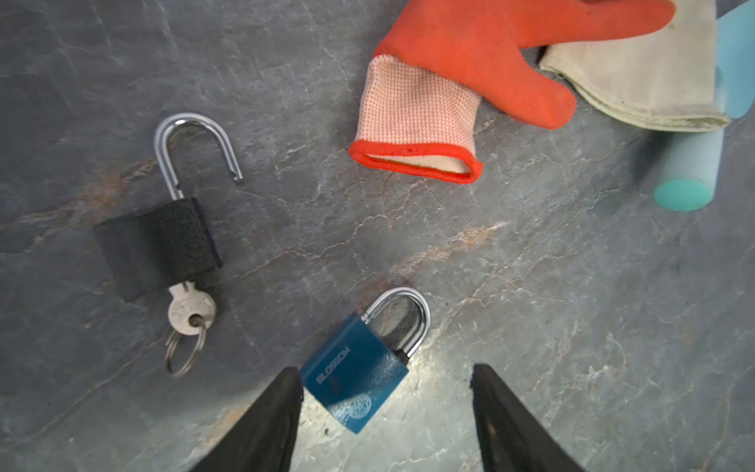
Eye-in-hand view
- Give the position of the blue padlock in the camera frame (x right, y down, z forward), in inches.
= (-0.5, 2.2, 4.5)
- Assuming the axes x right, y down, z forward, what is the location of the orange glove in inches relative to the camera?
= (1.3, -3.0, 4.4)
